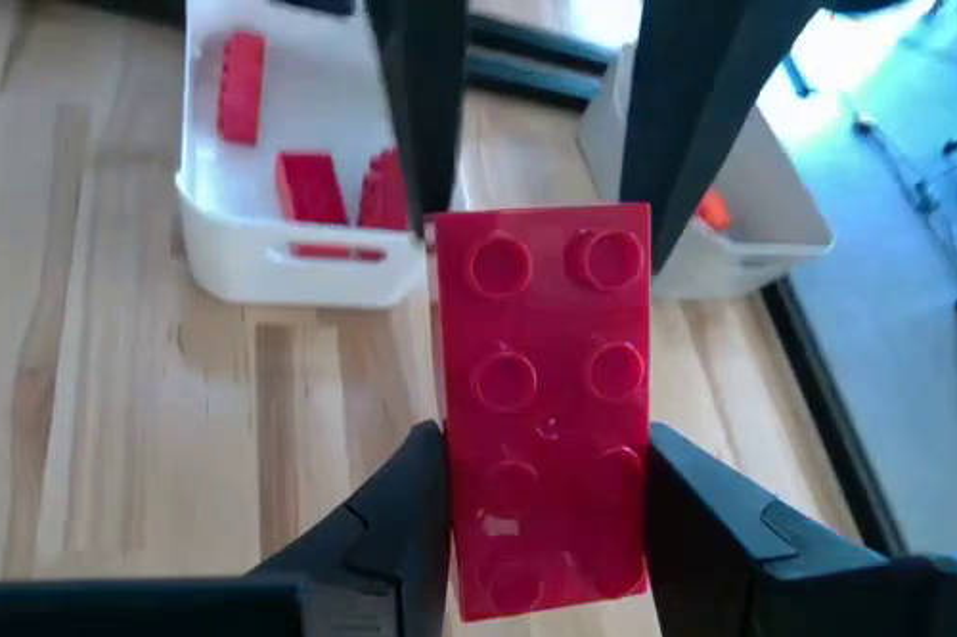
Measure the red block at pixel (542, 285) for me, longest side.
6.0 centimetres.
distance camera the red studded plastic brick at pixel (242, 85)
36.7 centimetres.
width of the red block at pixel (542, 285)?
3.0 centimetres.
